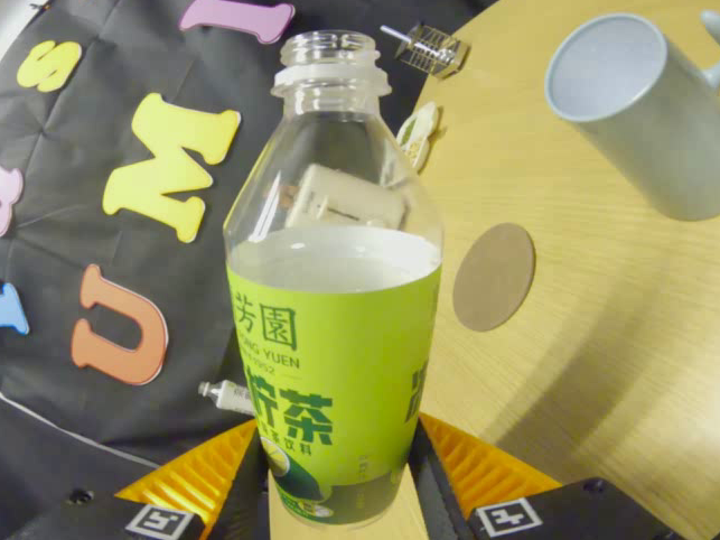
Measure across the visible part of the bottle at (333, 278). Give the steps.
True span ≈ 5.2 cm
Edge pixels: (228, 278), (439, 278)
Apparent span = 439 − 228 = 211 px
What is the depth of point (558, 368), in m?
0.190
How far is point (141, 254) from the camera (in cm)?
72.5
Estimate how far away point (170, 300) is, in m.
0.748
